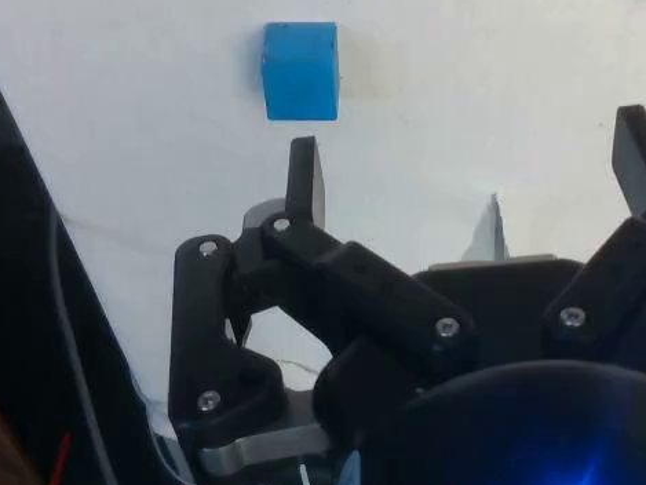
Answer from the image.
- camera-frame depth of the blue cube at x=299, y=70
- Approximately 56.0 cm
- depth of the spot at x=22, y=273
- Approximately 150.8 cm
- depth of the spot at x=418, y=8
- Approximately 58.3 cm
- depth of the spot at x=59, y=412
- Approximately 126.8 cm
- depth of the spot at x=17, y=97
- Approximately 66.3 cm
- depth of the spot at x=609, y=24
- Approximately 58.1 cm
